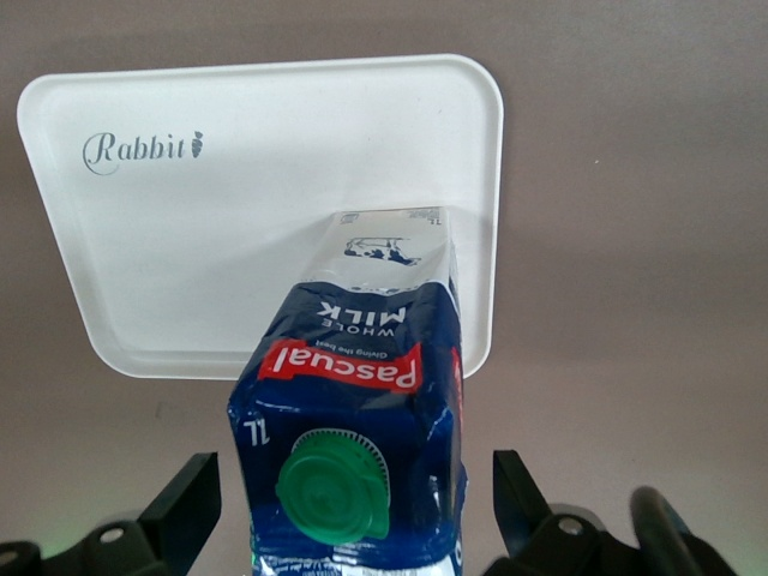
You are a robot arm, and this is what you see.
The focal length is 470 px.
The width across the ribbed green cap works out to 3.3 cm.
